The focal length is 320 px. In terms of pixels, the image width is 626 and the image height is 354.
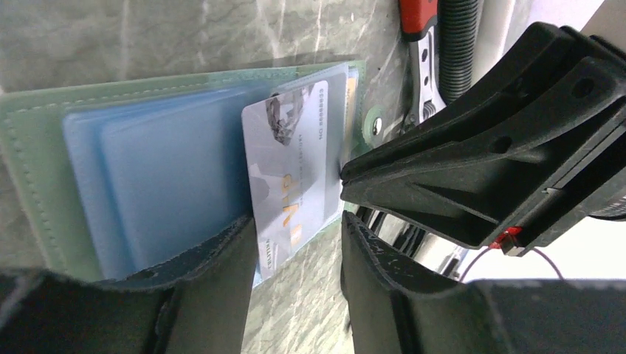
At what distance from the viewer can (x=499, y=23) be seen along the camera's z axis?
0.28 metres

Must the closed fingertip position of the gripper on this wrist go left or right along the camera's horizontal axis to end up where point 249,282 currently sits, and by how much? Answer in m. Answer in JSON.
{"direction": "left", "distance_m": 0.019}

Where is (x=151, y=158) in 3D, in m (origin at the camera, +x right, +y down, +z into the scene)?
(-0.053, -0.007, 0.104)

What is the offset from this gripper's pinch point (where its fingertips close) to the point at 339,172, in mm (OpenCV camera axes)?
(22, -22, 41)

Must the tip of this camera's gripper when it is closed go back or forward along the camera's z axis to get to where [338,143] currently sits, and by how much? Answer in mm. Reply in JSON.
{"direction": "forward", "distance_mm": 32}

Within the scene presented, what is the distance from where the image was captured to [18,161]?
8.3 centimetres

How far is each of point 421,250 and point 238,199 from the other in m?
0.28

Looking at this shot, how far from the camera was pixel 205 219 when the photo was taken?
0.423 ft

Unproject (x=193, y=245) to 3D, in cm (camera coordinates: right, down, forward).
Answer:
(-4.8, 2.7, 12.7)

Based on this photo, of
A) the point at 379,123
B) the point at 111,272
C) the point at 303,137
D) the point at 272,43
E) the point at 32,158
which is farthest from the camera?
the point at 379,123

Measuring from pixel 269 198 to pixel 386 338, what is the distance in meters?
0.10

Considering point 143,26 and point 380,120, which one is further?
point 380,120

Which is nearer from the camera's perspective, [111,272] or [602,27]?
[111,272]

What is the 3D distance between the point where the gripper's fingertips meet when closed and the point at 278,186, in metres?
0.02

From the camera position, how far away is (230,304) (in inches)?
3.91

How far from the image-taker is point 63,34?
3.22 inches

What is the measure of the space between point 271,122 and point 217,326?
81 millimetres

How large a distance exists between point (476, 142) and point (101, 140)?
143 millimetres

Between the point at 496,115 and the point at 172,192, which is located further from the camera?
the point at 496,115

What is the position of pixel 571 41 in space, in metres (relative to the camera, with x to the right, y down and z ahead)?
(0.109, -0.058, 0.133)

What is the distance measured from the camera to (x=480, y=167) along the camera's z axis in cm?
15.2

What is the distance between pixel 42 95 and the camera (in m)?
0.08

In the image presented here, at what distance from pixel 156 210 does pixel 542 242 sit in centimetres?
17.7

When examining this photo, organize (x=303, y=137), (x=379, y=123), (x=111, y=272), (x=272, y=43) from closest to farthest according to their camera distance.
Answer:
(x=111, y=272) → (x=272, y=43) → (x=303, y=137) → (x=379, y=123)

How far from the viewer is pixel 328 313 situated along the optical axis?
25.5 centimetres

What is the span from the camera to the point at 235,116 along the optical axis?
0.419 ft

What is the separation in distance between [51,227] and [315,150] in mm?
111
